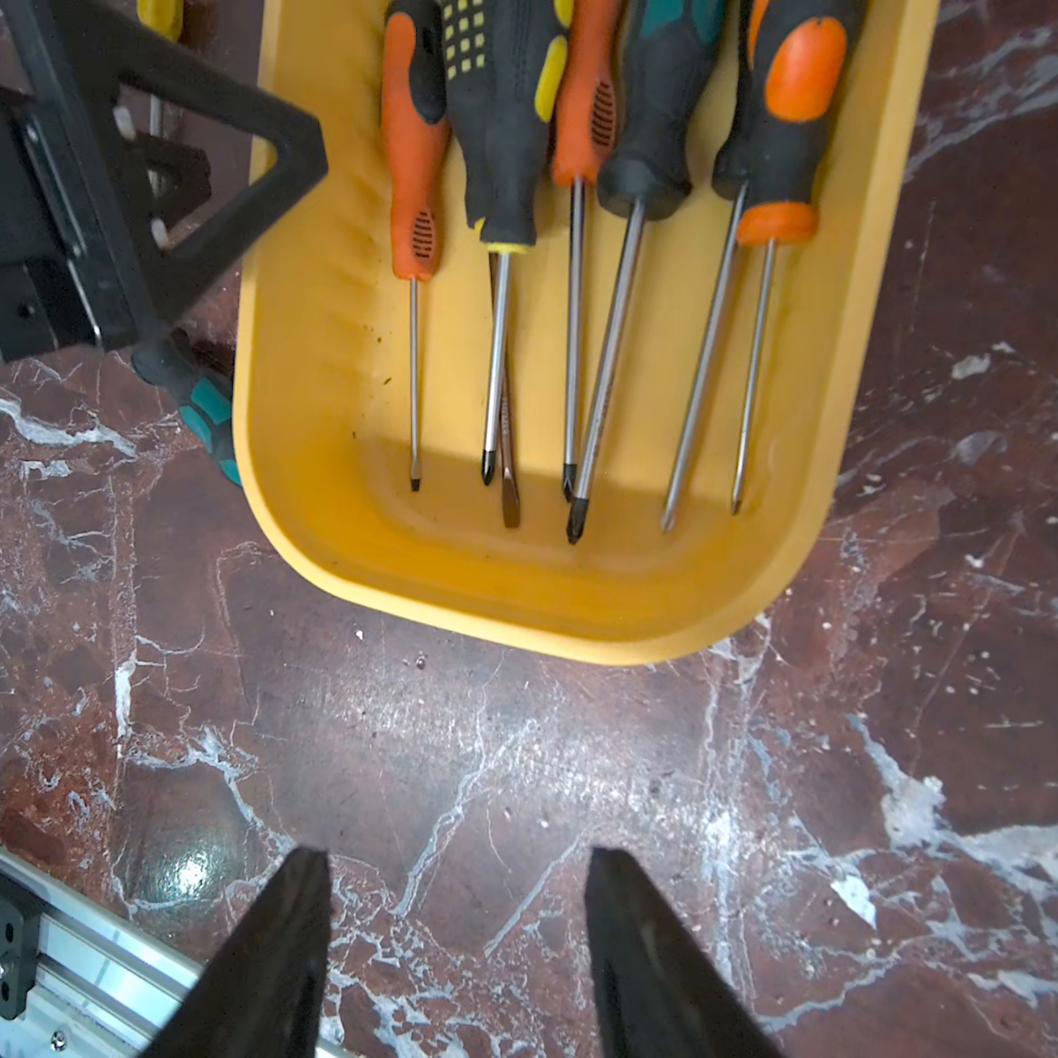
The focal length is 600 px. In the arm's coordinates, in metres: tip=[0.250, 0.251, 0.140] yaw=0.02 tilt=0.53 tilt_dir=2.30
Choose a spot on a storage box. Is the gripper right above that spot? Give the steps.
Storage box: pixel (312, 343)
Where the gripper would land: (587, 654)
Error right in the picture ≈ -0.090 m
Error up in the picture ≈ 0.103 m
Picture right, in the arm's axes = (cos(yaw), sin(yaw)) = (cos(0.02), sin(0.02)) = (1.000, 0.020)
Picture up, in the arm's axes = (-sin(yaw), cos(yaw)) = (-0.020, 1.000)
Move = error right · picture right + error up · picture up = -0.090 · (1.000, 0.020) + 0.103 · (-0.020, 1.000) = (-0.092, 0.101) m
Goal = tip + move = (0.250, 0.251) + (-0.092, 0.101) = (0.158, 0.352) m
Length of the move = √((-0.092)² + 0.101²) = 0.137 m
Lined up (within 0.02 m)? 0.137 ≥ 0.02, so no
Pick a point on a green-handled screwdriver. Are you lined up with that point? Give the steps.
Green-handled screwdriver: pixel (671, 46)
Where the gripper would land: (587, 654)
Error right in the picture ≈ 0.024 m
Error up in the picture ≈ 0.174 m
Picture right, in the arm's axes = (cos(yaw), sin(yaw)) = (cos(0.02), sin(0.02)) = (1.000, 0.020)
Picture up, in the arm's axes = (-sin(yaw), cos(yaw)) = (-0.020, 1.000)
Move = error right · picture right + error up · picture up = 0.024 · (1.000, 0.020) + 0.174 · (-0.020, 1.000) = (0.021, 0.174) m
Goal = tip + move = (0.250, 0.251) + (0.021, 0.174) = (0.271, 0.425) m
Length of the move = √(0.021² + 0.174²) = 0.175 m
Lined up (within 0.02 m)? 0.175 ≥ 0.02, so no
